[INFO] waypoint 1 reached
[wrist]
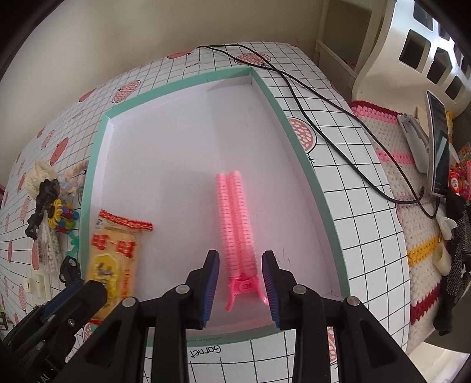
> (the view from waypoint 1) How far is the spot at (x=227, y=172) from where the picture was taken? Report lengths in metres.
0.17 m
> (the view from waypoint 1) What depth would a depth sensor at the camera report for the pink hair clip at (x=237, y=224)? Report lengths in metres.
0.14 m
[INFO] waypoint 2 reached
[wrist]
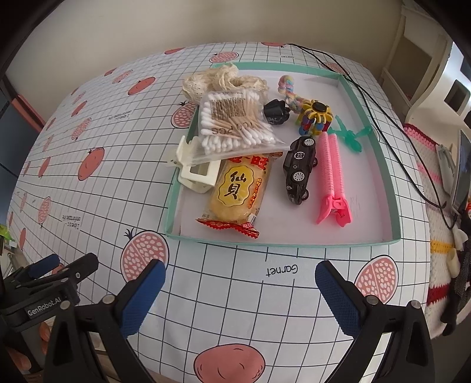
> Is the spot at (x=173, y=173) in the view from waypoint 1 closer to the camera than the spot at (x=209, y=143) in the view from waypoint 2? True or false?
false
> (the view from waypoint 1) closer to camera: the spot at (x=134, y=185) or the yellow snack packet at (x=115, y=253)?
the yellow snack packet at (x=115, y=253)
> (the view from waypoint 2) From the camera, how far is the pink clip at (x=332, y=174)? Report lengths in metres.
0.17 m
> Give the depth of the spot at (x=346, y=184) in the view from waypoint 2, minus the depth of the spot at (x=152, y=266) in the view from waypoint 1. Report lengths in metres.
0.03 m
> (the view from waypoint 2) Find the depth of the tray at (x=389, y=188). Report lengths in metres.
0.15 m
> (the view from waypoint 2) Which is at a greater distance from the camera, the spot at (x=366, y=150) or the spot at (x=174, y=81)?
the spot at (x=174, y=81)
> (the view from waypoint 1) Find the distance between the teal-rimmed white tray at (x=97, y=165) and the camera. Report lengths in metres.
0.18 m
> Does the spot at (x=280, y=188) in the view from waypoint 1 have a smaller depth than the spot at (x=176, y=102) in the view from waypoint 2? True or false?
true
